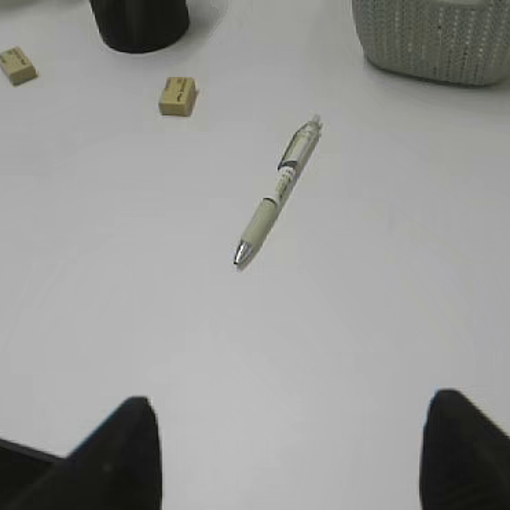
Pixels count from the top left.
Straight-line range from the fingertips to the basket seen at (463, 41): 0.416 meters.
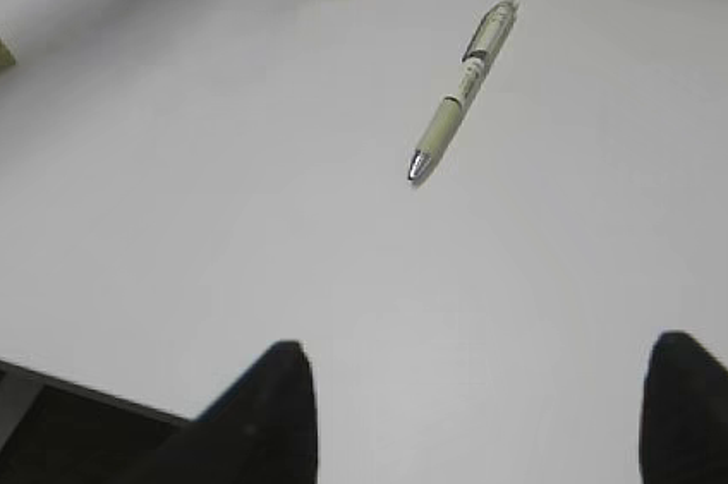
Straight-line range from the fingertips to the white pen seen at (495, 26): 0.383 meters.
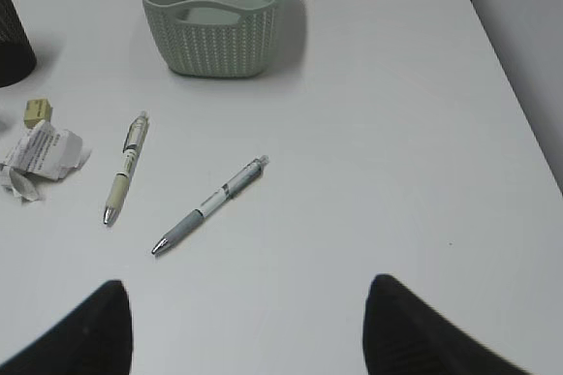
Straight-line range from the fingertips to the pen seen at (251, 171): 0.322 meters.
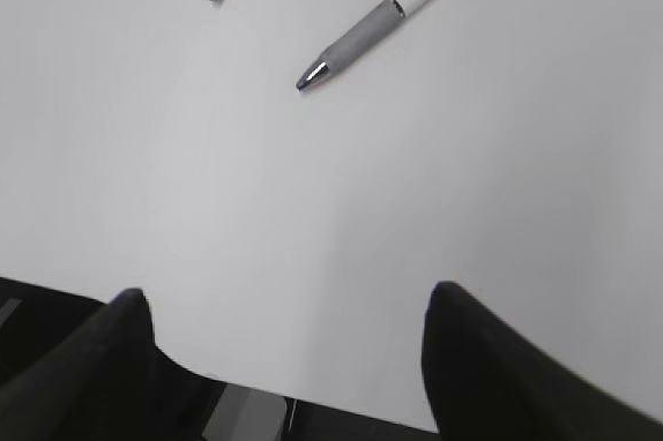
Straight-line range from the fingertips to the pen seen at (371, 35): 0.157 meters.
